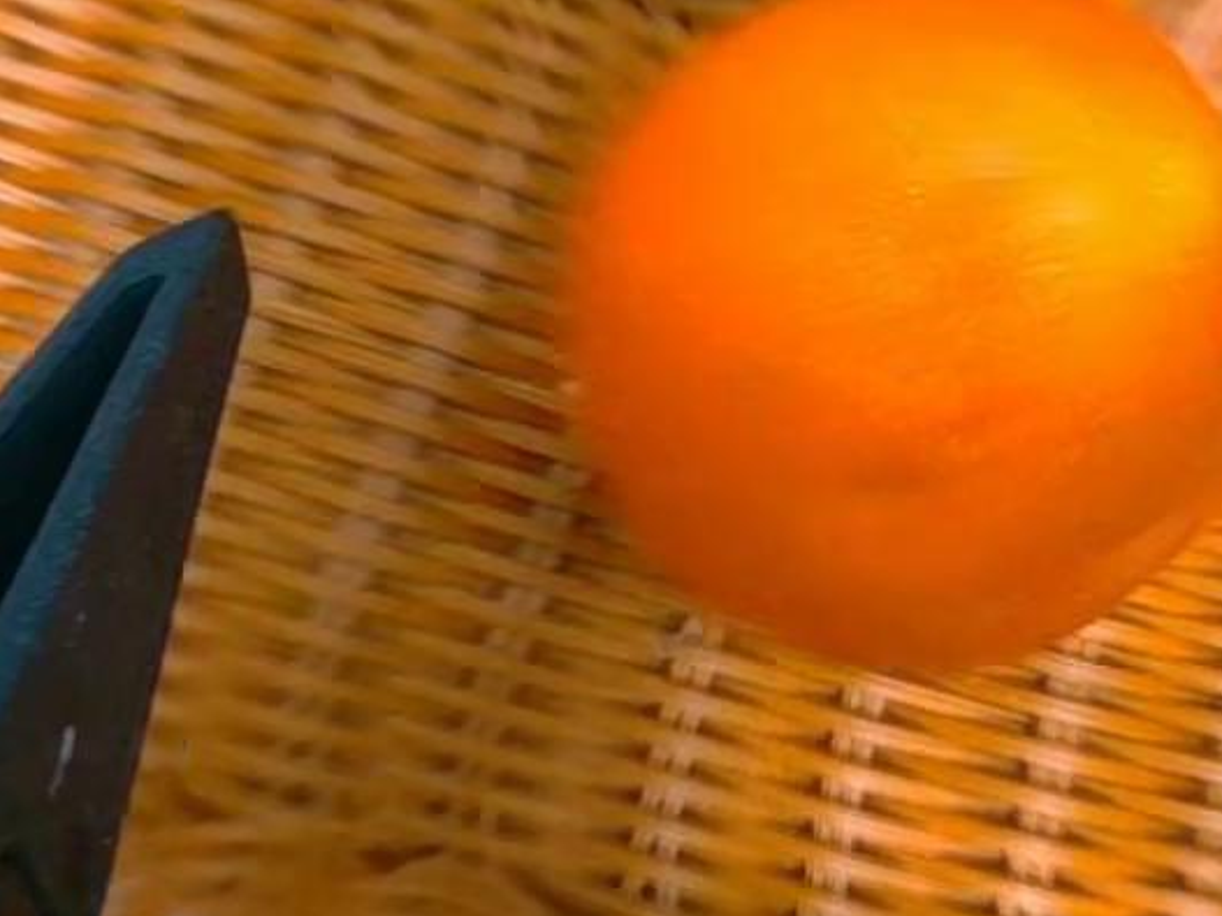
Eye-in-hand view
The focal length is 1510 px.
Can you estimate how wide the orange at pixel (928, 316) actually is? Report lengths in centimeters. 6.9
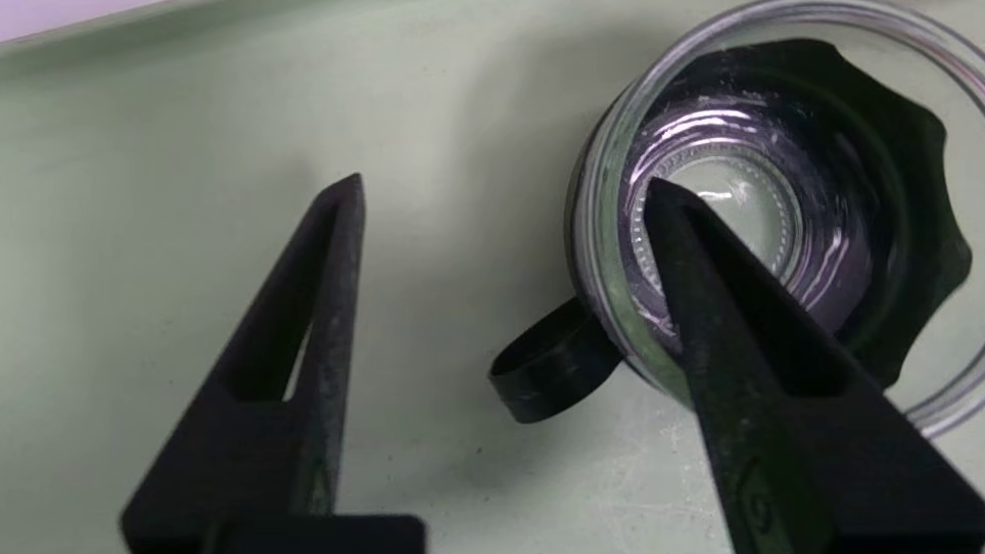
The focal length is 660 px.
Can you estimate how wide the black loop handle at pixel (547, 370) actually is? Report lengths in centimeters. 1.8
